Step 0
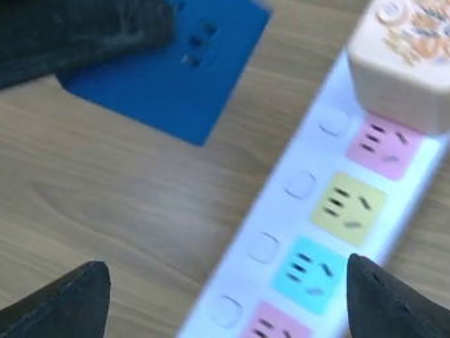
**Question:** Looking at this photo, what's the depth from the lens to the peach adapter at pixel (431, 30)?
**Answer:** 237 millimeters

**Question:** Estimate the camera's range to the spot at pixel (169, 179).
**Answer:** 362 millimeters

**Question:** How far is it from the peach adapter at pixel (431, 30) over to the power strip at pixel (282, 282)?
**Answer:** 147 millimeters

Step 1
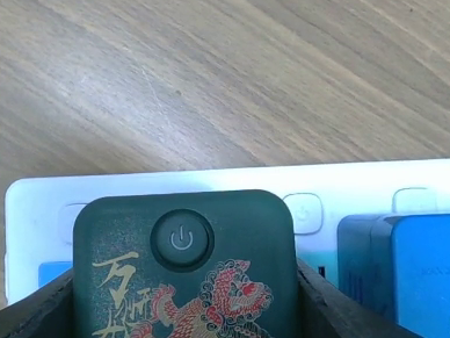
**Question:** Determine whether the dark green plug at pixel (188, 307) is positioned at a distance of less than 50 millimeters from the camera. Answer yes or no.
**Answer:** no

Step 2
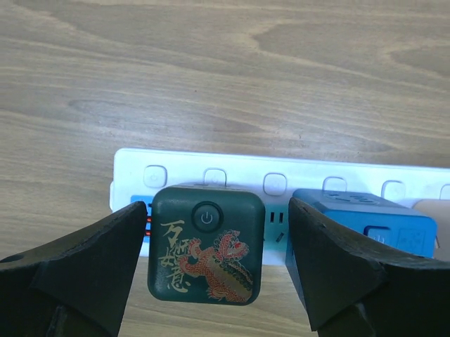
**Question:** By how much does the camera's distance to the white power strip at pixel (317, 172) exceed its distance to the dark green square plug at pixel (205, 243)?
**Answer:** 56 millimeters

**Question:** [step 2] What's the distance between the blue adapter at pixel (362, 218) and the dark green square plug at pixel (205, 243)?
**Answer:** 78 millimeters

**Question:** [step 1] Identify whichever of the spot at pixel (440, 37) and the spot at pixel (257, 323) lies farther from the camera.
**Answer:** the spot at pixel (440, 37)

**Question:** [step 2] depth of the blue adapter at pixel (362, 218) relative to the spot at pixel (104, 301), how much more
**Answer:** 37 millimeters

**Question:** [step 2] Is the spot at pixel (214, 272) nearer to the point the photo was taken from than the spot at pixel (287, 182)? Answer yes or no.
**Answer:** yes

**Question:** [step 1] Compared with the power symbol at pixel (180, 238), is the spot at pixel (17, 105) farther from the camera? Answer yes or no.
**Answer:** yes

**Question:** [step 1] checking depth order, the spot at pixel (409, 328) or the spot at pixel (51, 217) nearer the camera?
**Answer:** the spot at pixel (409, 328)

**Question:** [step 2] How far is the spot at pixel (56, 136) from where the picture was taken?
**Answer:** 223 millimeters

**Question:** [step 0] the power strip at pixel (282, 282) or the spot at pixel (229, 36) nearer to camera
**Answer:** the spot at pixel (229, 36)

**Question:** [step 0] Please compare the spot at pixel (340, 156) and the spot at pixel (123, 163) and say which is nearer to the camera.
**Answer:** the spot at pixel (340, 156)

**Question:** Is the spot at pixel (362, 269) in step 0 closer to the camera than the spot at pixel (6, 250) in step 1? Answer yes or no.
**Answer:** yes

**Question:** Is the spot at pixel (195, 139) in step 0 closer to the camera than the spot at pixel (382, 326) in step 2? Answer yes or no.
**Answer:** no

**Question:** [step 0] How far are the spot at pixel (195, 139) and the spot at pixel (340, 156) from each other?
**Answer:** 117 millimeters

